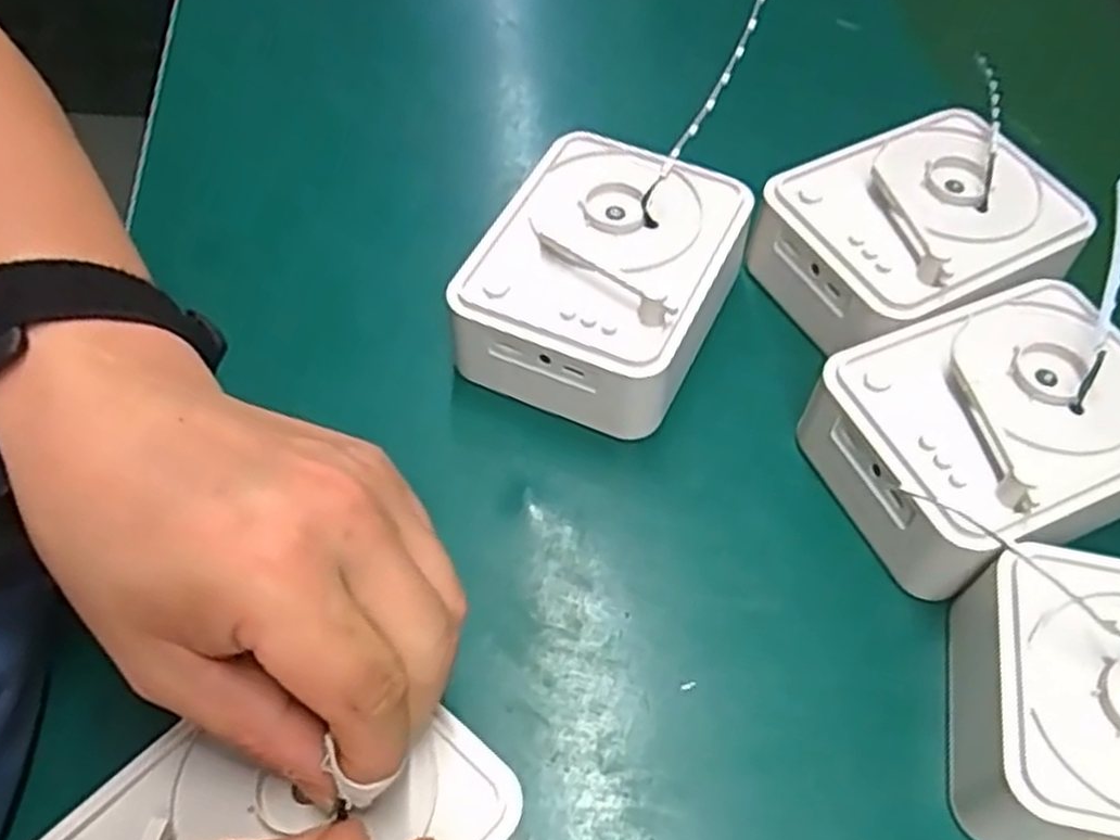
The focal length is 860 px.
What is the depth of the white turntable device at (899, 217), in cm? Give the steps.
Edge pixels: (752, 277), (1054, 177)
True span ≈ 14.7 cm
Span in the image = √((1054 - 752)² + (277 - 177)²) = 318 px
Depth = focal length · true span / span in the image = 860 · 14.7 / 318 = 39.8 cm
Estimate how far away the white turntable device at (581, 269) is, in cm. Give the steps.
Edge pixels: (646, 150), (543, 412)
True span ≈ 12.4 cm
Span in the image = √((646 - 543)² + (412 - 150)²) = 282 px
Depth = focal length · true span / span in the image = 860 · 12.4 / 282 = 37.8 cm
